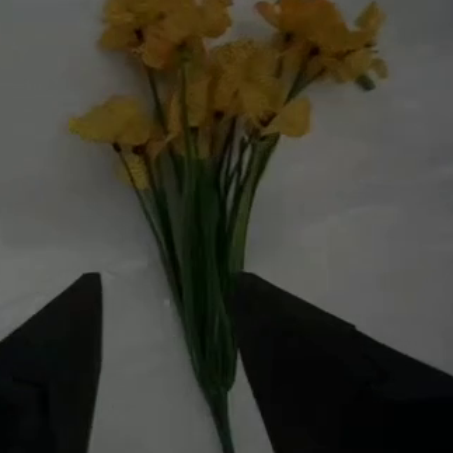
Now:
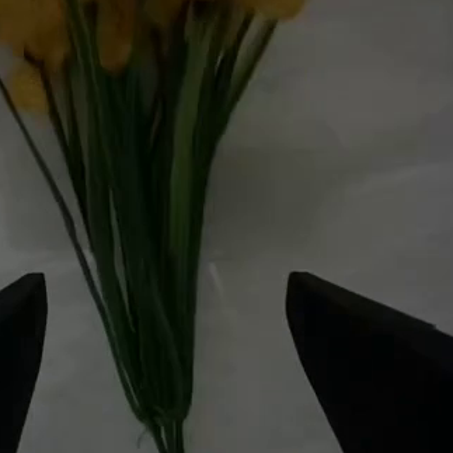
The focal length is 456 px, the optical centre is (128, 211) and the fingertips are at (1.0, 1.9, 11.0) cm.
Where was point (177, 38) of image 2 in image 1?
[228, 140]
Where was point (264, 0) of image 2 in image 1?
[286, 127]
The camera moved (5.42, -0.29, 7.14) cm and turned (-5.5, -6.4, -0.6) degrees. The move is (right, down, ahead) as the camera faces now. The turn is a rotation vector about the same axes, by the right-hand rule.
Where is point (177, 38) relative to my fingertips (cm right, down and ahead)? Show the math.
In image 1: (228, 140)
Lens distortion: small
Corrected for the turn = (228, 140) rotated by (5.5, 6.4, 0.6) degrees = (287, 93)
Disparity in x = 287 - 177 = 110 px
Pixels from centre = 287 - 128 = 159 px
Depth = (focal length × move right - pixels from centre × move ahead) / disparity = (456 × 5.42 - 159 × 7.14) / 110 = (2471.52 - 1135.26) / 110 = 1336.26 / 110 = 12.1 cm
Right of the camera = (x - centre x) × depth / focal length = (177 - 128) × 12.1 / 456 = 1.3 cm
Down from the camera = (y - centre y) × depth / focal length = (38 - 211) × 12.1 / 456 = -4.6 cm
Offset = (right, down, depth) - fingertips = (1.3, -4.6, 12.1) - (1.0, 1.9, 11.0) = (0.3, -6.5, 1.1) cm
Between the fingers? no
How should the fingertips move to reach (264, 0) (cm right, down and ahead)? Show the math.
In image 1: (286, 127)
Lens distortion: small
Corrected for the turn = (286, 127) rotated by (5.5, 6.4, 0.6) degrees = (351, 78)
Disparity in x = 351 - 264 = 87 px
Pixels from centre = 351 - 128 = 223 px
Depth = (focal length × move right - pixels from centre × move ahead) / disparity = (456 × 5.42 - 223 × 7.14) / 87 = (2471.52 - 1592.22) / 87 = 879.3 / 87 = 10.1 cm
Right of the camera = (x - centre x) × depth / focal length = (264 - 128) × 10.1 / 456 = 3.0 cm
Down from the camera = (y - centre y) × depth / focal length = (0 - 211) × 10.1 / 456 = -4.7 cm
Offset = (right, down, depth) - fingertips = (3.0, -4.7, 10.1) - (1.0, 1.9, 11.0) = (2.0, -6.6, -0.9) cm
Between the fingers? no
